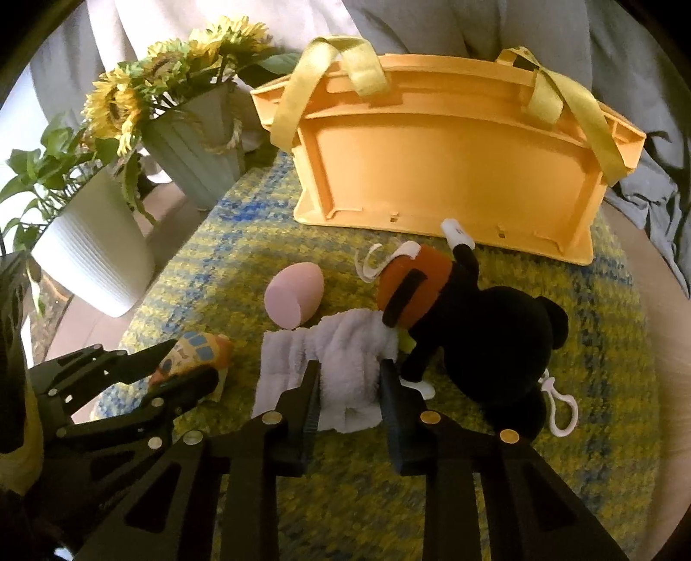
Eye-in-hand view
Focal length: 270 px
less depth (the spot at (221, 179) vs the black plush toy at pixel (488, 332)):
the black plush toy at pixel (488, 332)
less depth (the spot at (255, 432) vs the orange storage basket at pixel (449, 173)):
the spot at (255, 432)
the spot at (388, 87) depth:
116 mm
